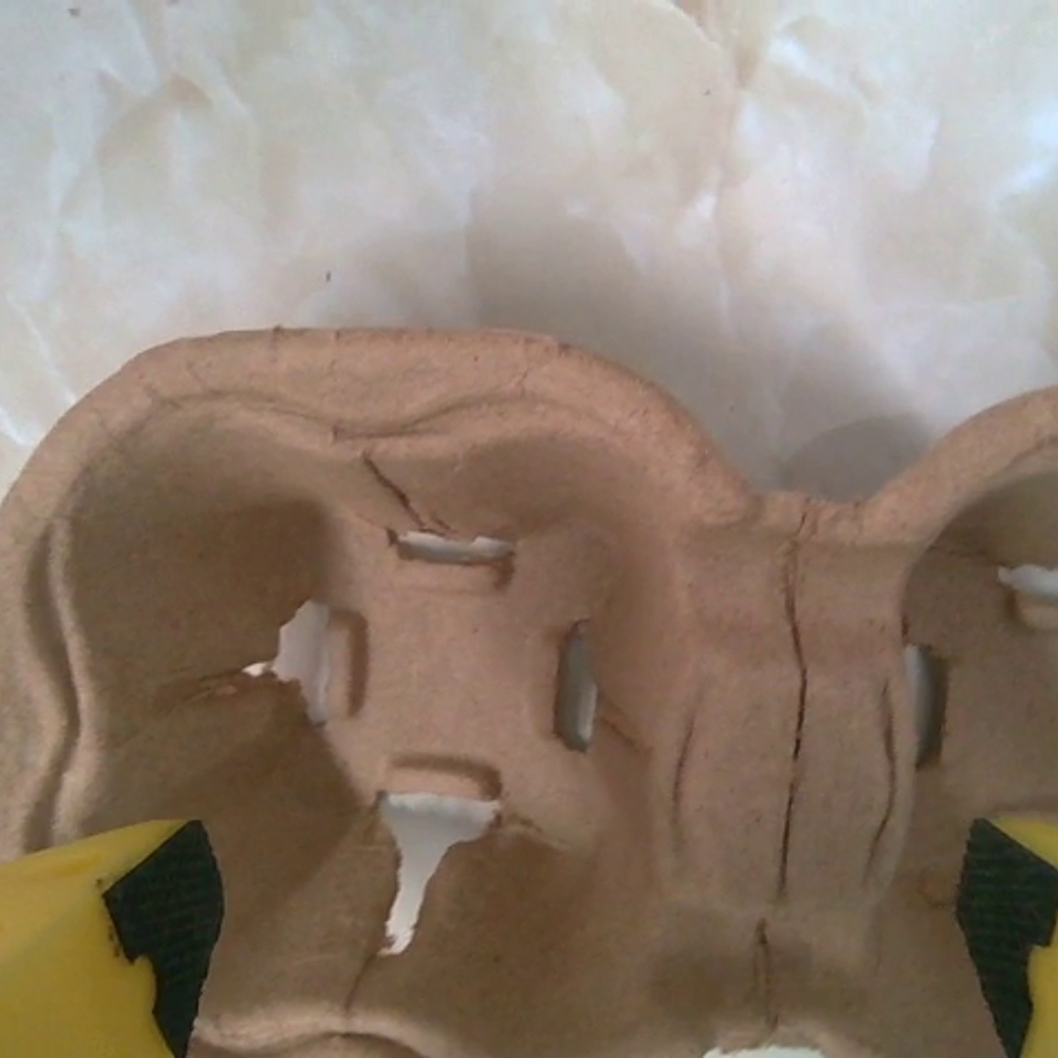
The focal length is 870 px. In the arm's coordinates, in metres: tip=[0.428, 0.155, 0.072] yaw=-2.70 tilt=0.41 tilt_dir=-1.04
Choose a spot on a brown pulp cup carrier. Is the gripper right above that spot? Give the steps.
Brown pulp cup carrier: at (726, 871)
Where the gripper would land: (601, 750)
Gap right in the image ≈ 0.015 m
Gap up in the image ≈ -0.007 m
Image right, in the arm's axes = (cos(yaw), sin(yaw)) = (cos(-2.70), sin(-2.70)) = (-0.904, -0.427)
Image up, in the arm's axes = (-sin(yaw), cos(yaw)) = (0.427, -0.904)
Move = gap right × image right + gap up × image up = 0.015 × (-0.904, -0.427) + (-0.007) × (0.427, -0.904) = (-0.017, 0.000) m
Target = tip + move = (0.428, 0.155) + (-0.017, 0.000) = (0.411, 0.155) m
Length of the move = √((-0.017)² + 0.000²) = 0.017 m
Lined up (within 0.02 m)? 0.017 < 0.02, so yes
